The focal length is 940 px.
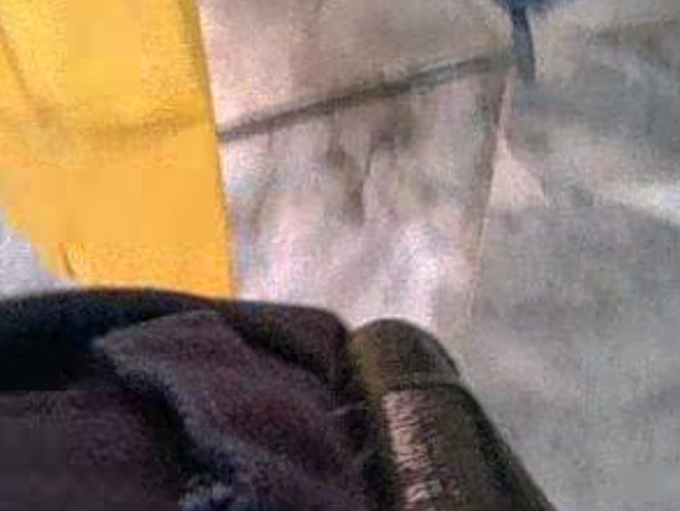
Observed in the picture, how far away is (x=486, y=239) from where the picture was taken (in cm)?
104.3

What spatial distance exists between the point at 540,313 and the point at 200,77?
1.665 ft

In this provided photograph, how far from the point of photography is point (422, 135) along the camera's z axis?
117.8cm

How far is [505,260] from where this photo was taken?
3.337 feet

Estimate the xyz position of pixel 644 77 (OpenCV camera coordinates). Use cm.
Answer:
(36.4, -21.1, 117.2)

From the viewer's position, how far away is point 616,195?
1.049 meters

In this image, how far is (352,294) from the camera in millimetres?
1025

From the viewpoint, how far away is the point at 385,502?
2.45 inches

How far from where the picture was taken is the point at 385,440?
0.067 m

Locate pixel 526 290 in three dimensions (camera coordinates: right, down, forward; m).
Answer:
(0.192, 0.038, 0.983)

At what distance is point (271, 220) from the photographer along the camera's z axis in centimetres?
112.6

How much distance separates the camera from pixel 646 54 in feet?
3.937

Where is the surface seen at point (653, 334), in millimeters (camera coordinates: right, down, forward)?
(303, 78, 922)
